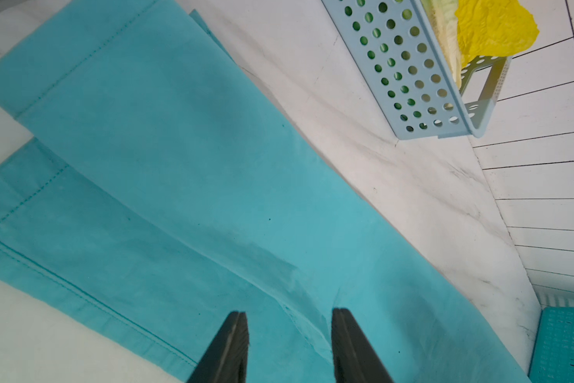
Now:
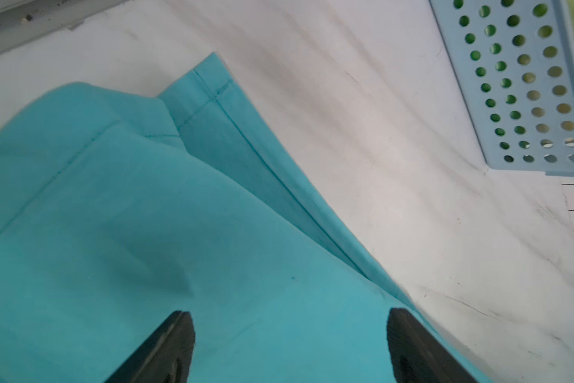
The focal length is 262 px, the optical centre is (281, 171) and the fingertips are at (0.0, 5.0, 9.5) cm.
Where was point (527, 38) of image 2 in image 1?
[396, 22]
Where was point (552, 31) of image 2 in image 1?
[411, 13]
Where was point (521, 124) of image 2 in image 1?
[410, 96]
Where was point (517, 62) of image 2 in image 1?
[394, 43]
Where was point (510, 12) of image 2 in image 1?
[378, 0]
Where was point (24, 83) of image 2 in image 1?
out of view
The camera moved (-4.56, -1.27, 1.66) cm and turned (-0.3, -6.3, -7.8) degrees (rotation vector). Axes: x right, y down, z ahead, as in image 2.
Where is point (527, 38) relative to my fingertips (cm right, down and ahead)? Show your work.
In image 1: (396, 22)
Lens distortion: small
Without the rotation = (396, 22) rotated by (0.3, 6.3, 7.8) degrees = (454, 31)
Parallax in x = 454 - 527 = -73 px
Pixels from centre = 454 - 281 = 173 px
Depth = (focal length · move right - pixels from centre · move ahead) / parallax = (262 · (-4.56) - 173 · 1.66) / (-73) = (-1194.72 - 287.18) / (-73) = -1481.9 / (-73) = 20.3 cm
Right of the camera ≈ 19.1 cm
Down from the camera ≈ -9.7 cm
Offset = (right, down, depth) - fingertips = (19.1, -9.7, 20.3) - (0.0, 5.0, 9.5) = (19.1, -14.7, 10.8) cm
Is that point where the fingertips would close? no
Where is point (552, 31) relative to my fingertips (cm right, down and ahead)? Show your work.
In image 1: (411, 13)
Lens distortion: small
Without the rotation = (411, 13) rotated by (0.3, 6.3, 7.8) degrees = (472, 23)
Parallax in x = 472 - 552 = -80 px
Pixels from centre = 472 - 281 = 191 px
Depth = (focal length · move right - pixels from centre · move ahead) / parallax = (262 · (-4.56) - 191 · 1.66) / (-80) = (-1194.72 - 317.06) / (-80) = -1511.78 / (-80) = 18.9 cm
Right of the camera ≈ 19.6 cm
Down from the camera ≈ -9.6 cm
Offset = (right, down, depth) - fingertips = (19.6, -9.6, 18.9) - (0.0, 5.0, 9.5) = (19.6, -14.6, 9.4) cm
Is that point where the fingertips would close? no
